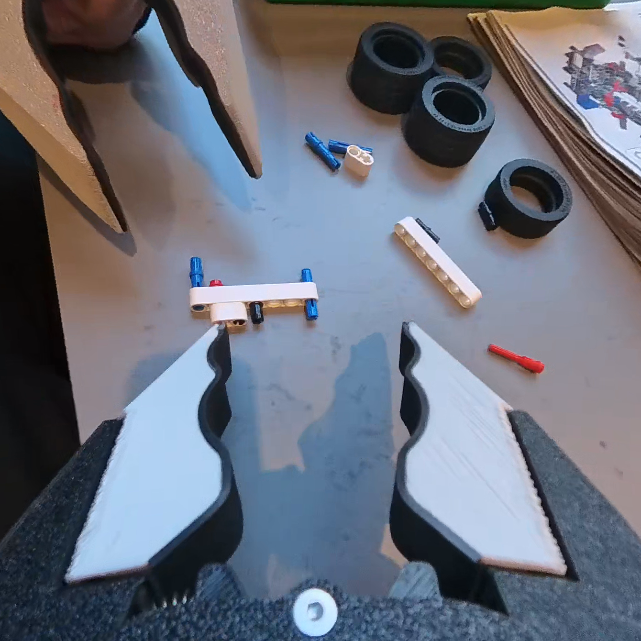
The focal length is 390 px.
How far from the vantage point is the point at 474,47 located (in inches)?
10.14

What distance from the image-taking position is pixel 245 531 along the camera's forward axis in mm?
132

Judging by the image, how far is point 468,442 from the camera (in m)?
0.08

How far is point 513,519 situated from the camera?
0.07 m

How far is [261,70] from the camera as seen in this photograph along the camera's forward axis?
238mm

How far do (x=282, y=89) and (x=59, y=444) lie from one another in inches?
9.38

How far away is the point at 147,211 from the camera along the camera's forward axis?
0.607 ft

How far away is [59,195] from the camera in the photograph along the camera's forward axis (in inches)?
7.11

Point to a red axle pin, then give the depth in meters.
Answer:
(516, 358), 0.180 meters

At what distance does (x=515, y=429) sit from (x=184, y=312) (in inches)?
5.25

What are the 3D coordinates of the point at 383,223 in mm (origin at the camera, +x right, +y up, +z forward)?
(32, 48, 206)

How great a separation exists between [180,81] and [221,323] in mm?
146

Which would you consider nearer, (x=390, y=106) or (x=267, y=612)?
(x=267, y=612)

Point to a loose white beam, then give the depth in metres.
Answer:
(437,268), 0.192 metres

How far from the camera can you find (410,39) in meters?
0.24

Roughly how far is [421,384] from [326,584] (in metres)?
0.08

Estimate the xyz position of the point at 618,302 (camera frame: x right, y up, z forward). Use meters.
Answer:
(0.159, 0.008, 0.210)

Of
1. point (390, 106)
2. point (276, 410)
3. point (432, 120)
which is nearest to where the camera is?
point (276, 410)

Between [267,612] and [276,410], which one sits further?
[276,410]
